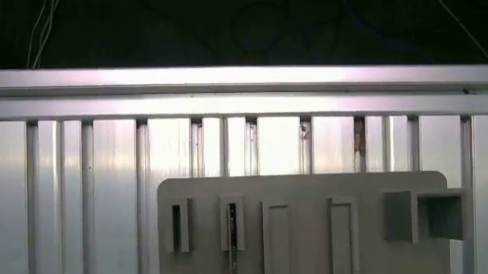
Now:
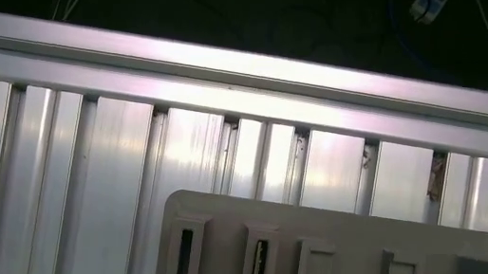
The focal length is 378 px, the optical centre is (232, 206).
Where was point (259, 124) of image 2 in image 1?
[218, 120]
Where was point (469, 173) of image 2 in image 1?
[384, 129]
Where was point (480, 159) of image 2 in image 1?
[391, 117]
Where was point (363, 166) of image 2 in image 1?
[303, 138]
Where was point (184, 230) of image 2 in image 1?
[173, 206]
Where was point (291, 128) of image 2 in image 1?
[243, 119]
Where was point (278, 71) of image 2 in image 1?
[225, 77]
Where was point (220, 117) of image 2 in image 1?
[187, 119]
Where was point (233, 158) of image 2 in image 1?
[202, 150]
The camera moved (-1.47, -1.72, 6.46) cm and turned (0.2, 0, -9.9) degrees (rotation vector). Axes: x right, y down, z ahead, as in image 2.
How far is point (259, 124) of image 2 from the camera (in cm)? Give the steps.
Match in image 1: (218, 120)
Lens distortion: small
Corrected for the turn = (218, 120) rotated by (-0.2, 0, 9.9) degrees = (233, 120)
Disparity in x = 233 − 259 = -26 px
Pixels from centre = 233 − 232 = 1 px
Depth = (focal length × move right − pixels from centre × move ahead) ÷ disparity = (378 × (-1.47) − 1 × 6.46) ÷ (-26) = (-555.66 − 6.46) ÷ (-26) = -562.12 ÷ (-26) = 21.6 cm
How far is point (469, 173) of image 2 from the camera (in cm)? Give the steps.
Match in image 1: (384, 129)
Lens distortion: small
Corrected for the turn = (384, 129) rotated by (-0.2, 0, 9.9) degrees = (395, 158)
Disparity in x = 395 − 469 = -74 px
Pixels from centre = 395 − 232 = 163 px
Depth = (focal length × move right − pixels from centre × move ahead) ÷ disparity = (378 × (-1.47) − 163 × 6.46) ÷ (-74) = (-555.66 − 1052.98) ÷ (-74) = -1608.64 ÷ (-74) = 21.7 cm
